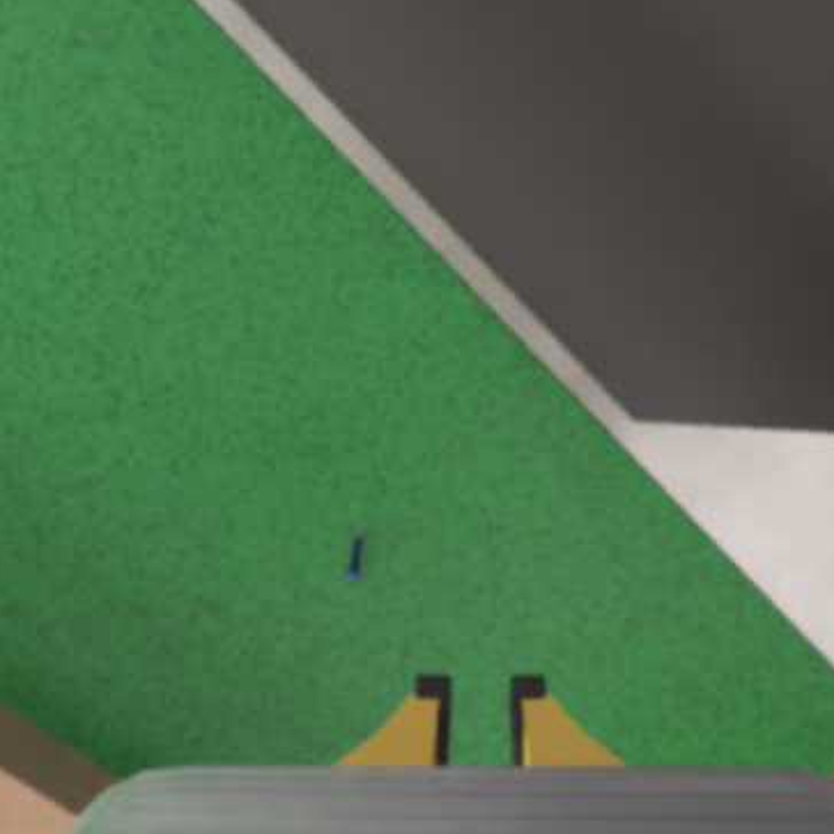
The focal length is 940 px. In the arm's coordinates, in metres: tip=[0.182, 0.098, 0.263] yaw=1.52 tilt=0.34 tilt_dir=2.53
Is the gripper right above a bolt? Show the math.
Bolt: at (354, 561)
Spot straight below the gripper: (381, 529)
Gap right in the image ~ -0.012 m
Gap up in the image ~ -0.014 m
Image right, in the arm's axes = (cos(yaw), sin(yaw)) = (cos(1.52), sin(1.52)) = (0.051, 0.999)
Image up, in the arm's axes = (-sin(yaw), cos(yaw)) = (-0.999, 0.051)
Move = gap right * image right + gap up * image up = -0.012 * (0.051, 0.999) + (-0.014) * (-0.999, 0.051) = (0.013, -0.013) m
Goal = tip + move = (0.182, 0.098) + (0.013, -0.013) = (0.195, 0.085) m
Length of the move = sqrt(0.013**2 + (-0.013)**2) = 0.018 m
Lined up (within 0.02 m)? 0.018 < 0.02, so yes
